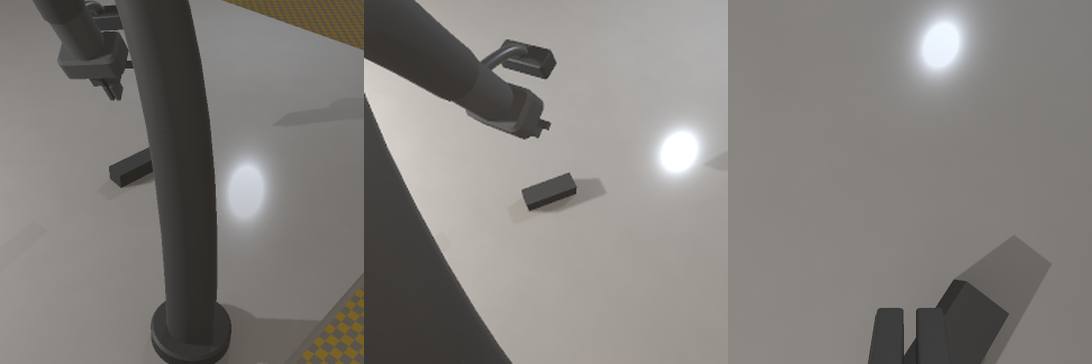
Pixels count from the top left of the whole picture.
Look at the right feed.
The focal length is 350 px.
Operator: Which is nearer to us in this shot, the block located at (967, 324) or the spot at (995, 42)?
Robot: the block located at (967, 324)
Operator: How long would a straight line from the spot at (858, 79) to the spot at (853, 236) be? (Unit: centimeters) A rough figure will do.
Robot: 10cm
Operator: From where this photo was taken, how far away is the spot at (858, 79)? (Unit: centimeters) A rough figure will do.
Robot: 22cm
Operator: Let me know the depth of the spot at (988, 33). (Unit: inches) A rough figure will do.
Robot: 10in
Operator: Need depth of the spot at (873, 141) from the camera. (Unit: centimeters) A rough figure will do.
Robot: 22cm
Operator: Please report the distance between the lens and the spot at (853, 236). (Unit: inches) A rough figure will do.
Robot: 8in
